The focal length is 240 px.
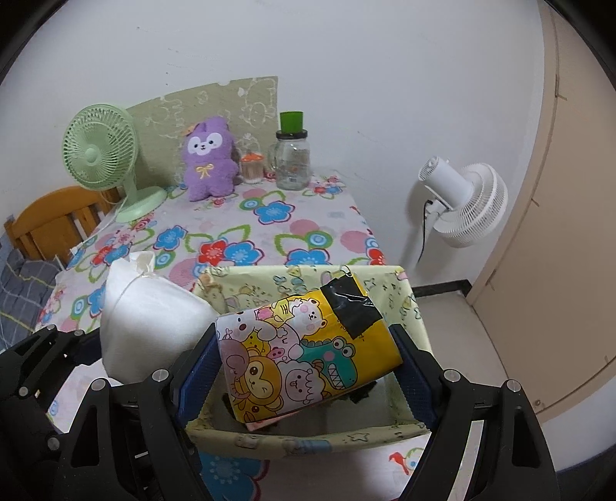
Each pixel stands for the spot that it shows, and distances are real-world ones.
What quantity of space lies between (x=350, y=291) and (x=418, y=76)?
2.406 ft

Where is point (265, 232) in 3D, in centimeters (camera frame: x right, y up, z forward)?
(-7.5, 5.8, 42.9)

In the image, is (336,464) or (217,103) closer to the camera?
(336,464)

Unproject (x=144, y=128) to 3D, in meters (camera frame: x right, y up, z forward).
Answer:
(-0.472, 0.393, 0.487)

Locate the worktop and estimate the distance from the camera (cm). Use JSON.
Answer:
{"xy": [230, 231], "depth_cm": 43.2}

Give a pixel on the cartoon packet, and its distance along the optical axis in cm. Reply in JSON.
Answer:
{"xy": [303, 347], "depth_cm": 9.7}

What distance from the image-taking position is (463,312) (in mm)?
1141

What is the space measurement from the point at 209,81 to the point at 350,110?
397 millimetres

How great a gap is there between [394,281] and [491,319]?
48.90 inches

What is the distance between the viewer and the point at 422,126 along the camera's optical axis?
585mm

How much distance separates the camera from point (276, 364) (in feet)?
0.304

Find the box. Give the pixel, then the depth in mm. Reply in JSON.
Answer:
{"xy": [408, 305], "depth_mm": 190}

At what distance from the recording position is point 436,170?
529 mm

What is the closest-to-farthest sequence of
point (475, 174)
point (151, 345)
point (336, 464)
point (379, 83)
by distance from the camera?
point (151, 345) → point (336, 464) → point (379, 83) → point (475, 174)

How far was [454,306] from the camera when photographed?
1.184 meters

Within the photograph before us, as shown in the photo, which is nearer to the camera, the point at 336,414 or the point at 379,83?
the point at 336,414

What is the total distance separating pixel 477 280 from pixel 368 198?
888 mm

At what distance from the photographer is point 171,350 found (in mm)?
106

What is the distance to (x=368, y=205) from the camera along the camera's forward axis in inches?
30.40

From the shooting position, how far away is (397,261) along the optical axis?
0.972 m
